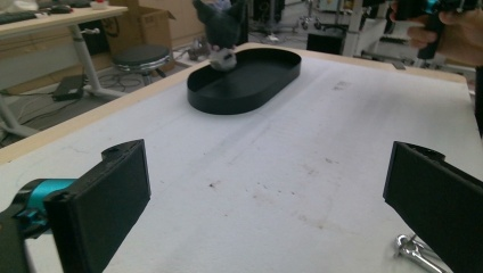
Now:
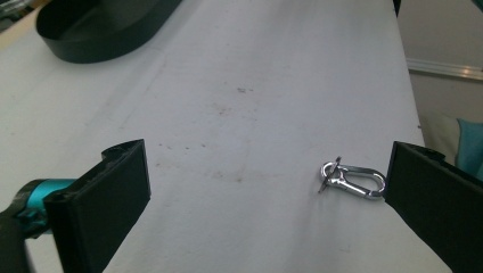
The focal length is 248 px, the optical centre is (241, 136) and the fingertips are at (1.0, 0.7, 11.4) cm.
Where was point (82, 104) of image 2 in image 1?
[203, 139]
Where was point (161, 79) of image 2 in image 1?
[264, 137]
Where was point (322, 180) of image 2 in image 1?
[397, 248]
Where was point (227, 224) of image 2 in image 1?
[307, 258]
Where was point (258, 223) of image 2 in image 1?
[334, 266]
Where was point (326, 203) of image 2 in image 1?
[399, 269]
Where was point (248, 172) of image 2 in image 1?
[329, 223]
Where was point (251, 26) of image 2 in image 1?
[340, 114]
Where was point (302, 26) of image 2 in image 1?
[385, 121]
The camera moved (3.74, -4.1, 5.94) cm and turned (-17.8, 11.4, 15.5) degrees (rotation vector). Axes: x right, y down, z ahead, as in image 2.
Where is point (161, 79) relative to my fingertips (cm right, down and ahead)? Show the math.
In image 1: (264, 137)
Lens distortion: small
With the camera's turn undone = (264, 137) rotated by (17.8, -11.4, -15.5) degrees = (203, 58)
Parallax in x = 203 - 161 = 42 px
Pixels from centre = 203 - 241 = -38 px
Depth = (focal length · move right - pixels from centre · move ahead) / parallax = (248 · 3.74 - (-38) · 5.94) / 42 = (927.52 - (-225.72)) / 42 = 1153.24 / 42 = 27.5 cm
Right of the camera = (x - centre x) · depth / focal length = (161 - 241) · 27.5 / 248 = -8.9 cm
Down from the camera = (y - centre y) · depth / focal length = (79 - 136) · 27.5 / 248 = -6.3 cm
Offset = (right, down, depth) - fingertips = (-8.9, -6.3, 27.5) - (1.0, 0.7, 11.4) = (-9.9, -7.0, 16.1) cm
Between the fingers? no
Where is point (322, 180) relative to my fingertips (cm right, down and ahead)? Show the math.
In image 1: (397, 248)
Lens distortion: small
With the camera's turn undone = (397, 248) rotated by (17.8, -11.4, -15.5) degrees = (339, 127)
Parallax in y = 127 - 180 = -53 px
Pixels from centre = 127 - 136 = -9 px
Depth = (focal length · move down - pixels from centre · move ahead) / parallax = (248 · (-4.1) - (-9) · 5.94) / (-53) = (-1016.8 - (-53.46)) / (-53) = -963.34 / (-53) = 18.2 cm
Right of the camera = (x - centre x) · depth / focal length = (322 - 241) · 18.2 / 248 = 5.9 cm
Down from the camera = (y - centre y) · depth / focal length = (180 - 136) · 18.2 / 248 = 3.2 cm
Offset = (right, down, depth) - fingertips = (5.9, 3.2, 18.2) - (1.0, 0.7, 11.4) = (4.9, 2.5, 6.8) cm
Between the fingers? no
